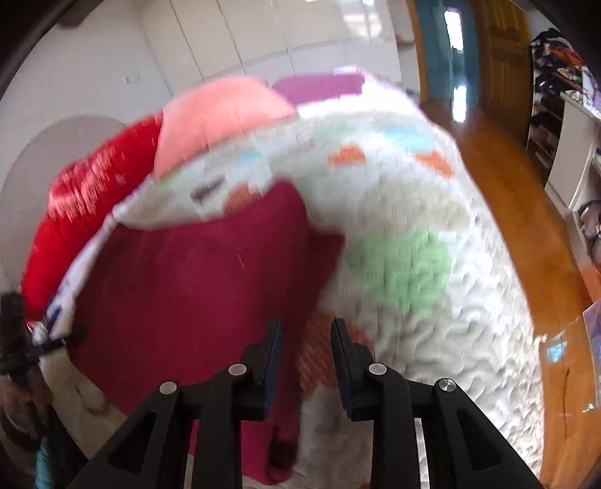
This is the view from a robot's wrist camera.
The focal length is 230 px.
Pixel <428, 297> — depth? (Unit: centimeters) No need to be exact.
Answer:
Approx. 17 centimeters.
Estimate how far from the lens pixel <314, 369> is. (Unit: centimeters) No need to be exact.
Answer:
Approx. 16 centimeters.
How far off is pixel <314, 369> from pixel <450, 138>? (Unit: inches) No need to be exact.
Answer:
Approx. 22 inches.
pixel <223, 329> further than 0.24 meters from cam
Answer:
Nope.
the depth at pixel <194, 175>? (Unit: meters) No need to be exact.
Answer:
Approx. 0.45 meters.
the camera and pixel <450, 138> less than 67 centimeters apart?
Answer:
Yep.
